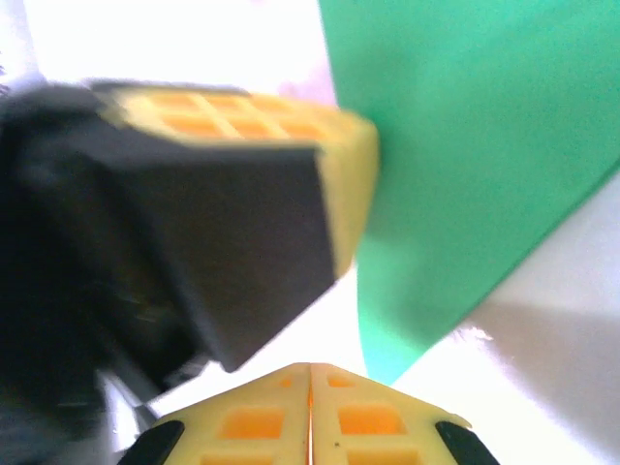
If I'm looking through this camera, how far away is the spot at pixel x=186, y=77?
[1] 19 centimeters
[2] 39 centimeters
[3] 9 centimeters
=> [1] 19 centimeters
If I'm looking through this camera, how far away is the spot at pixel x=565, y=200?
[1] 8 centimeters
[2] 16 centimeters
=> [1] 8 centimeters
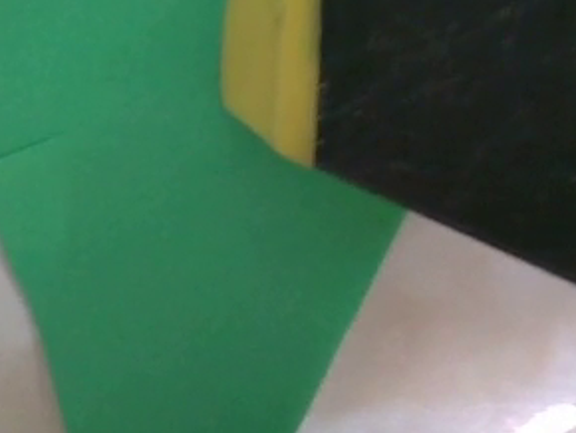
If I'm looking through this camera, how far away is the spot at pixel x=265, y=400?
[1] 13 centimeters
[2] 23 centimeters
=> [1] 13 centimeters
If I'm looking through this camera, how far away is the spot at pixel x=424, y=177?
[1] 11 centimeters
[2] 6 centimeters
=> [2] 6 centimeters
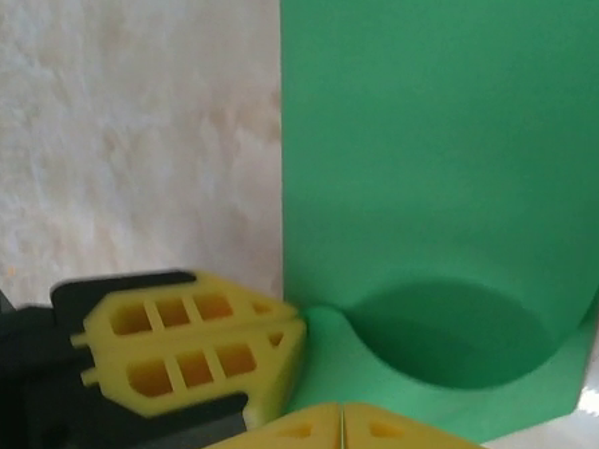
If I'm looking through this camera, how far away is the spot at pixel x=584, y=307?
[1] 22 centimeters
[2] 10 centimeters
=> [2] 10 centimeters
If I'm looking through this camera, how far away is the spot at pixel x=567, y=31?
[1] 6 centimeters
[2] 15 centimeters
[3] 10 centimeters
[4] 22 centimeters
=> [3] 10 centimeters
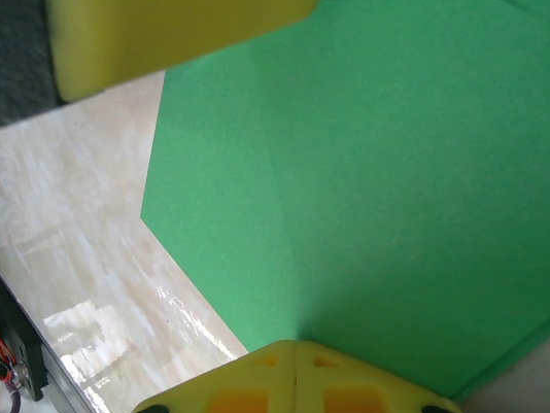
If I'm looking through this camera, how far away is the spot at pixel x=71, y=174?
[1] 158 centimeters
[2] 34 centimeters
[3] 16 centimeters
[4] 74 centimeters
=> [3] 16 centimeters
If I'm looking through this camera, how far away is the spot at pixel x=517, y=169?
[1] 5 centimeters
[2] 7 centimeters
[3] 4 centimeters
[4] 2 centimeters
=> [1] 5 centimeters
